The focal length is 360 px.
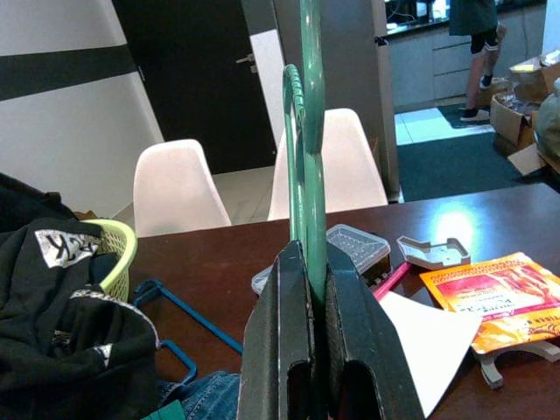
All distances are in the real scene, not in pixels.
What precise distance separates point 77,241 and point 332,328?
0.506m

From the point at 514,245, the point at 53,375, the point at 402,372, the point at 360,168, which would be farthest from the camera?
the point at 360,168

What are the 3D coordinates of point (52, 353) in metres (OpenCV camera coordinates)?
(-0.193, 0.122, 0.300)

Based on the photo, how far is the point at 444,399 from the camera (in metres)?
0.294

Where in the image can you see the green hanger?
(311, 131)

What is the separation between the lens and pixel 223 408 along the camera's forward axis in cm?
27.1

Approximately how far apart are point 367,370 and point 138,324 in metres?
0.317

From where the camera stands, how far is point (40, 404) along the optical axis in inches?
10.27

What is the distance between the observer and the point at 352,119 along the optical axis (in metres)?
1.015

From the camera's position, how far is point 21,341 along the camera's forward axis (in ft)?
0.972

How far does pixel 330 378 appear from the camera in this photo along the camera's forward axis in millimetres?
71

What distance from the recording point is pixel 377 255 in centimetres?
41.9

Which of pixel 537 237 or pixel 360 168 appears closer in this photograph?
pixel 537 237

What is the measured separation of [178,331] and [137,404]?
6.33 inches

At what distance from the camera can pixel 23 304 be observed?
1.156ft

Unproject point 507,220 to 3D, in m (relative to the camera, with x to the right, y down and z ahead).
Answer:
(0.321, 0.014, 0.498)

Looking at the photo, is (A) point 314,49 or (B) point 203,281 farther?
(B) point 203,281

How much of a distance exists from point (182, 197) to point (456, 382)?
0.840m
